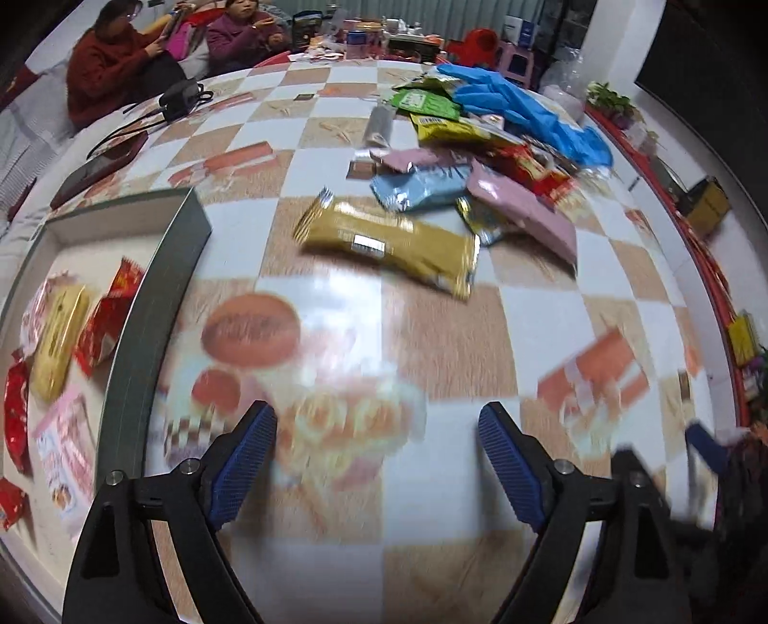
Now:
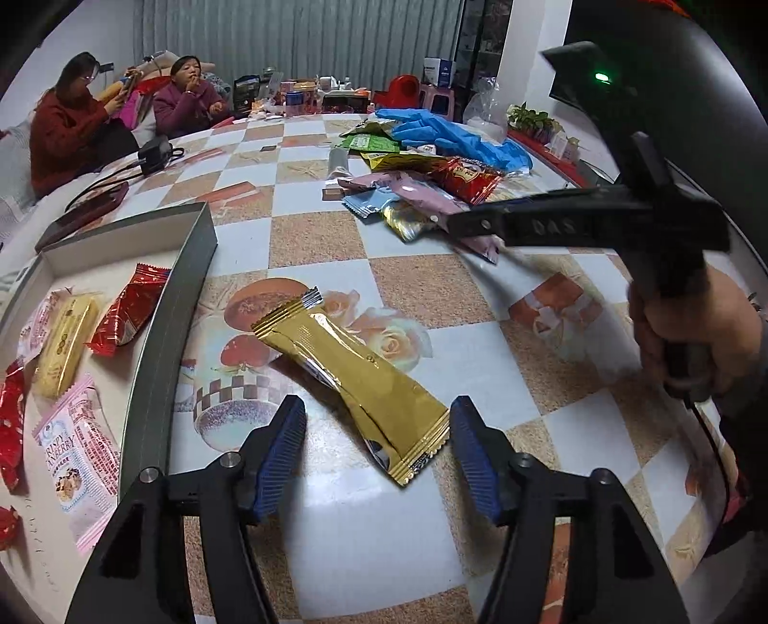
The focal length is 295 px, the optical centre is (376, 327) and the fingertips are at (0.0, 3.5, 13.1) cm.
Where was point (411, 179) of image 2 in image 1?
[464, 163]
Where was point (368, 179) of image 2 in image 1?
[407, 159]
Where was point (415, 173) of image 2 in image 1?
[471, 154]
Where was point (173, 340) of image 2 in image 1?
[145, 361]
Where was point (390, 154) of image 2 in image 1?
[446, 122]
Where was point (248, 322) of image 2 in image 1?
[224, 352]
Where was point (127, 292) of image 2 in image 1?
[103, 304]
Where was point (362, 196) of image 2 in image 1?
[395, 179]
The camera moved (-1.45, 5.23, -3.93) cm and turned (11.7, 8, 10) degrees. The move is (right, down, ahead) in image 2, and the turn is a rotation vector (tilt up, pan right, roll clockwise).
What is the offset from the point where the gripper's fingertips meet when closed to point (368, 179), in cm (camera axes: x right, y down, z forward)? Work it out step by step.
In image 1: (407, 159)
Lens distortion: large, but it has little effect on this depth
Without the rotation = (407, 159) rotated by (-11.7, -8, -10) degrees = (343, 232)
Shift in y = 232 - 179 = 53 px
Pixels from centre = 232 - 327 = -95 px
Depth = (focal length * move down - pixels from centre * move ahead) / shift = (295 * 5.23 - (-95) * (-3.93)) / 53 = (1542.85 - 373.35) / 53 = 1169.5 / 53 = 22.1 cm
Right of the camera: about -0.7 cm
Down from the camera: about -12.2 cm
From the fingertips = (right, down, depth) - fingertips = (-0.7, -12.2, 22.1) - (0.0, 3.5, 13.1) = (-0.7, -15.7, 9.0) cm
Between the fingers? no
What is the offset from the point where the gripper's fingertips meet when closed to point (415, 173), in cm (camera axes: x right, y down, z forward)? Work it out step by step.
In image 1: (471, 154)
Lens distortion: too large to triangulate
Depth by eye: about 25.2 cm
Right of the camera: about 3.7 cm
Down from the camera: about -14.8 cm
From the fingertips = (right, down, depth) - fingertips = (3.7, -14.8, 25.2) - (0.0, 3.5, 13.1) = (3.7, -18.3, 12.1) cm
Between the fingers? no
